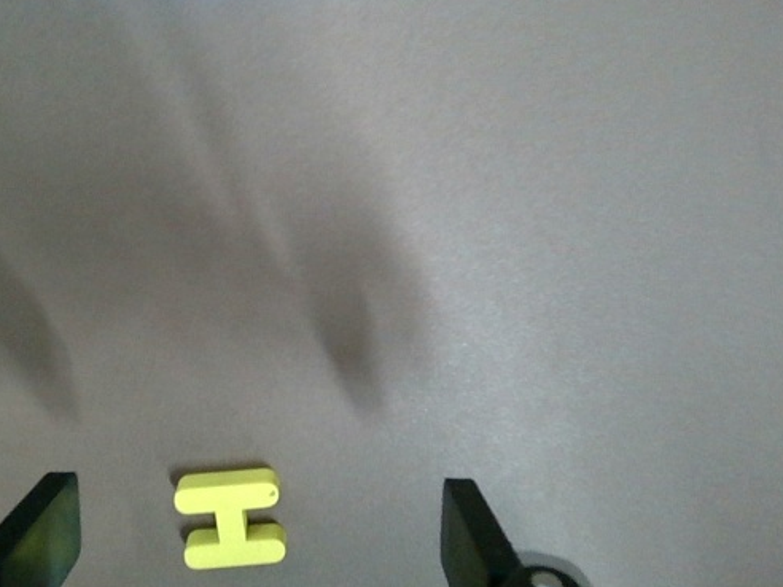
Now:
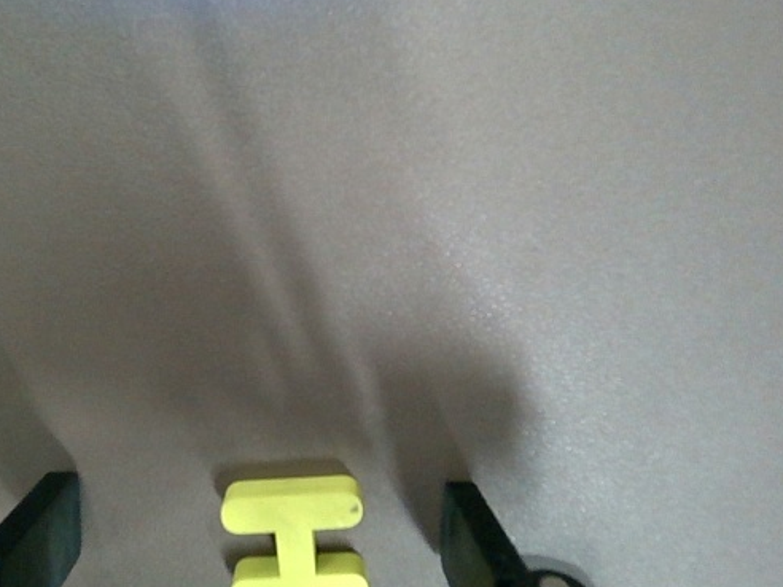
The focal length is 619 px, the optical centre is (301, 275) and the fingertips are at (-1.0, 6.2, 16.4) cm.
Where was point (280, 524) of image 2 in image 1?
[218, 506]
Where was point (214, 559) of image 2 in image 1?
[171, 531]
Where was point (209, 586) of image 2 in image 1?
[168, 551]
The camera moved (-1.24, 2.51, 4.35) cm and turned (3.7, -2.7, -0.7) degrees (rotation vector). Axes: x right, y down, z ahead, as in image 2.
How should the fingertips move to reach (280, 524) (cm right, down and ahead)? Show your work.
Match in image 1: (218, 506)
Lens distortion: small
Without the rotation = (218, 506) rotated by (-3.7, 2.7, 0.7) degrees = (243, 550)
Shift in x = 243 - 280 = -37 px
Pixels from centre = 243 - 301 = -58 px
Depth = (focal length × move right - pixels from centre × move ahead) / shift = (619 × (-1.24) - (-58) × 4.35) / (-37) = (-767.56 - (-252.3)) / (-37) = -515.26 / (-37) = 13.9 cm
Right of the camera = (x - centre x) × depth / focal length = (280 - 301) × 13.9 / 619 = -0.5 cm
Down from the camera = (y - centre y) × depth / focal length = (524 - 275) × 13.9 / 619 = 5.6 cm
From the fingertips = (right, down, depth) - fingertips = (-0.5, 5.6, 13.9) - (-1.0, 6.2, 16.4) = (0.5, -0.6, -2.5) cm
Between the fingers? yes
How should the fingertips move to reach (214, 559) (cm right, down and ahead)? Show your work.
Match in image 1: (171, 531)
Lens distortion: small
Without the rotation = (171, 531) rotated by (-3.7, 2.7, 0.7) degrees = (194, 575)
Shift in x = 194 - 214 = -20 px
Pixels from centre = 194 - 301 = -107 px
Depth = (focal length × move right - pixels from centre × move ahead) / shift = (619 × (-1.24) - (-107) × 4.35) / (-20) = (-767.56 - (-465.45)) / (-20) = -302.11 / (-20) = 15.1 cm
Right of the camera = (x - centre x) × depth / focal length = (214 - 301) × 15.1 / 619 = -2.1 cm
Down from the camera = (y - centre y) × depth / focal length = (559 - 275) × 15.1 / 619 = 6.9 cm
From the fingertips = (right, down, depth) - fingertips = (-2.1, 6.9, 15.1) - (-1.0, 6.2, 16.4) = (-1.1, 0.7, -1.3) cm
Between the fingers? yes
